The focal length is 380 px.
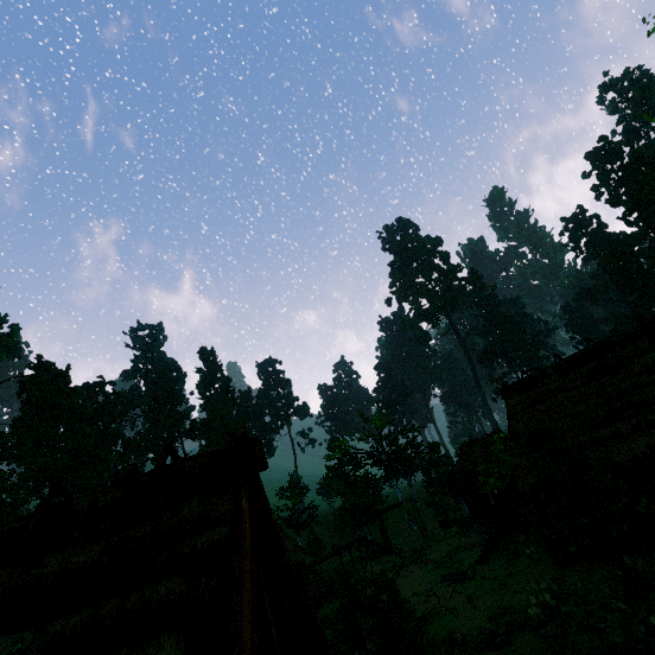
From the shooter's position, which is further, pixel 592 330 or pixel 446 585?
pixel 592 330

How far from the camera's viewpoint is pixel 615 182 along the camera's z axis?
202 feet

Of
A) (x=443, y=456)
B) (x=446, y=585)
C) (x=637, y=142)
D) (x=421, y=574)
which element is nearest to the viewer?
(x=446, y=585)

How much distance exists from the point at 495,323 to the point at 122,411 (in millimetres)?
67383

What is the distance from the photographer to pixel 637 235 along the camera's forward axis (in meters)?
61.0

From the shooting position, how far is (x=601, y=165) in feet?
212

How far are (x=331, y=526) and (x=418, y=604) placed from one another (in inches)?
1630

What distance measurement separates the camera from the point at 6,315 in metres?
62.4

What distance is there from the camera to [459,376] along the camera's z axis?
259 feet

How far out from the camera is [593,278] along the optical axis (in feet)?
223

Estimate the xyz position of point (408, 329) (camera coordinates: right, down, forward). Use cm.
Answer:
(1640, 33, 7600)

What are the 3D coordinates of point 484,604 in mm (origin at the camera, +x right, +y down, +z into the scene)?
(6695, 11783, 15938)

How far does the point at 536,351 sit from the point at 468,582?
57341mm

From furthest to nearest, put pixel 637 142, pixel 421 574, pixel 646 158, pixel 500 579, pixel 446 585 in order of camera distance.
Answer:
pixel 637 142
pixel 646 158
pixel 421 574
pixel 446 585
pixel 500 579

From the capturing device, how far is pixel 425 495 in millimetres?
61366

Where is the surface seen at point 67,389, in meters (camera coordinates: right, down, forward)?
(-31.09, 7.43, 46.26)

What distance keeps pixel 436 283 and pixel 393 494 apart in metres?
40.0

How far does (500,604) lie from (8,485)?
167ft

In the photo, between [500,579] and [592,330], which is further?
[592,330]

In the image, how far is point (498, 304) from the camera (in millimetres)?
71603

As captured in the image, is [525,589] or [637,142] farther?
[637,142]

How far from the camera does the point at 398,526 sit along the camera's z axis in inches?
1951

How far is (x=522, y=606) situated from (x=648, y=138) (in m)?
90.1
